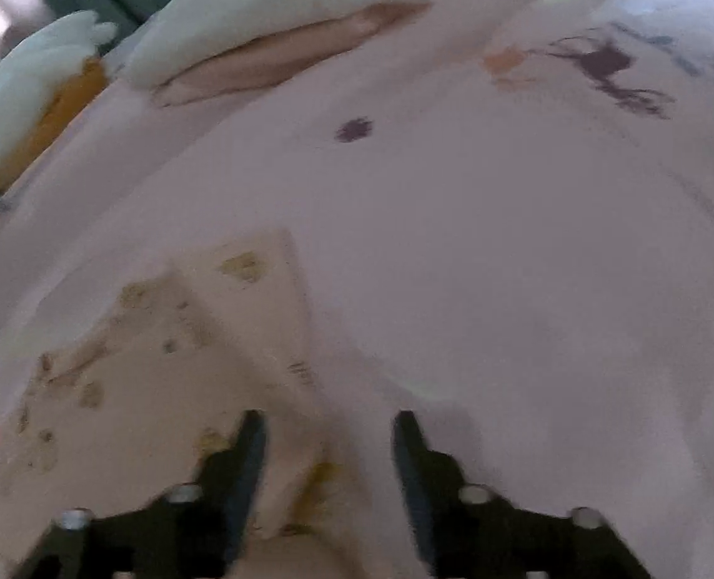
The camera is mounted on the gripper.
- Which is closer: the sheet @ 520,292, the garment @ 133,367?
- The sheet is in front.
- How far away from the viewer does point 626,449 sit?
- That's 119mm.
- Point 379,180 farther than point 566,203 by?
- That's about 51mm.
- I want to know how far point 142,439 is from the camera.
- About 199mm.
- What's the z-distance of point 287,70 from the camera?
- 272mm or so.
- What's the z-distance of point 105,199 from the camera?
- Somewhere near 326mm.
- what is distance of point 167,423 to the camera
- Around 198mm.
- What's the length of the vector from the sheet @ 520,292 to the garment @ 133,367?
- Best guess: 245mm.
